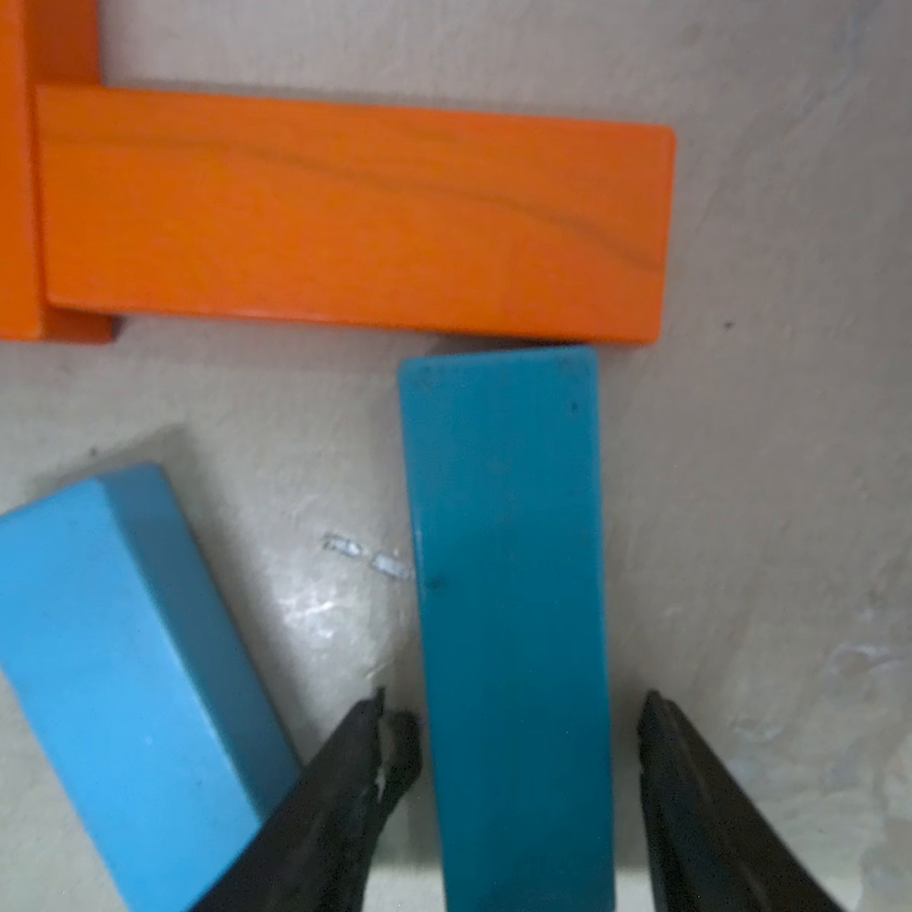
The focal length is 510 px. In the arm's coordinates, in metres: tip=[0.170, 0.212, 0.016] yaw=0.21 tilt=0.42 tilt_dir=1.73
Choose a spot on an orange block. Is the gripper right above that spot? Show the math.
Orange block: at (347, 213)
Spot straight below the gripper: (519, 745)
Gap right in the picture ≈ -0.026 m
Gap up in the picture ≈ 0.083 m
Picture right, in the arm's axes = (cos(yaw), sin(yaw)) = (cos(0.21), sin(0.21)) = (0.978, 0.208)
Picture up, in the arm's axes = (-sin(yaw), cos(yaw)) = (-0.208, 0.978)
Move = gap right × picture right + gap up × picture up = -0.026 × (0.978, 0.208) + 0.083 × (-0.208, 0.978) = (-0.043, 0.076) m
New position = tip + move = (0.170, 0.212) + (-0.043, 0.076) = (0.127, 0.288) m
Distance to move = √((-0.043)² + 0.076²) = 0.087 m
Lined up (within 0.02 m)? 0.087 ≥ 0.02, so no
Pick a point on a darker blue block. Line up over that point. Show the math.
Darker blue block: at (509, 553)
Spot straight below the gripper: (519, 745)
Gap right in the picture ≈ -0.002 m
Gap up in the picture ≈ 0.037 m
Picture right, in the arm's axes = (cos(yaw), sin(yaw)) = (cos(0.21), sin(0.21)) = (0.978, 0.208)
Picture up, in the arm's axes = (-sin(yaw), cos(yaw)) = (-0.208, 0.978)
Move = gap right × picture right + gap up × picture up = -0.002 × (0.978, 0.208) + 0.037 × (-0.208, 0.978) = (-0.010, 0.036) m
New position = tip + move = (0.170, 0.212) + (-0.010, 0.036) = (0.160, 0.248) m
Distance to move = √((-0.010)² + 0.036²) = 0.037 m
Lined up before moving (within 0.02 m)? 0.037 ≥ 0.02, so no
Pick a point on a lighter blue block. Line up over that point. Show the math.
Lighter blue block: at (110, 671)
Spot straight below the gripper: (519, 745)
Gap right in the picture ≈ -0.066 m
Gap up in the picture ≈ 0.018 m
Picture right, in the arm's axes = (cos(yaw), sin(yaw)) = (cos(0.21), sin(0.21)) = (0.978, 0.208)
Picture up, in the arm's axes = (-sin(yaw), cos(yaw)) = (-0.208, 0.978)
Move = gap right × picture right + gap up × picture up = -0.066 × (0.978, 0.208) + 0.018 × (-0.208, 0.978) = (-0.068, 0.004) m
New position = tip + move = (0.170, 0.212) + (-0.068, 0.004) = (0.102, 0.216) m
Distance to move = √((-0.068)² + 0.004²) = 0.068 m
Lined up before moving (within 0.02 m)? 0.068 ≥ 0.02, so no
